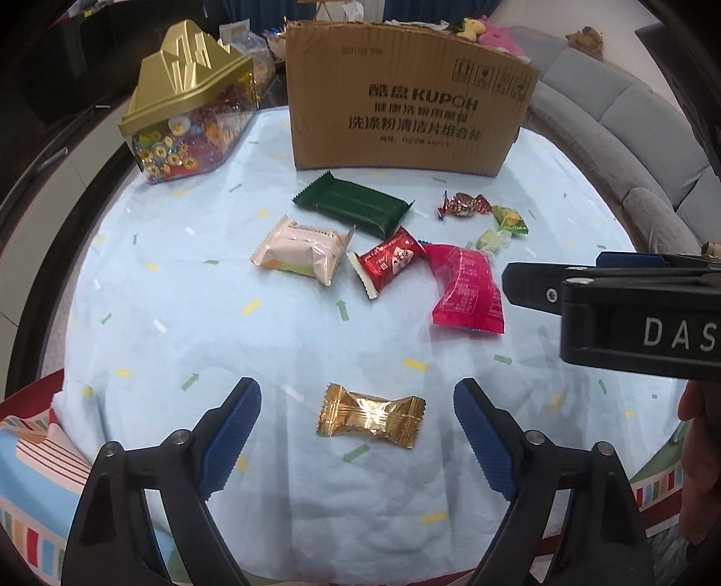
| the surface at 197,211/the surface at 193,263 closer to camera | the surface at 193,263 |
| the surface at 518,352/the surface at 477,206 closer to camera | the surface at 518,352 |
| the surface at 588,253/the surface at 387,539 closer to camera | the surface at 387,539 |
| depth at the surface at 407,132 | 22cm |
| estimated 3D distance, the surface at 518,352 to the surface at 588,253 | 18cm |
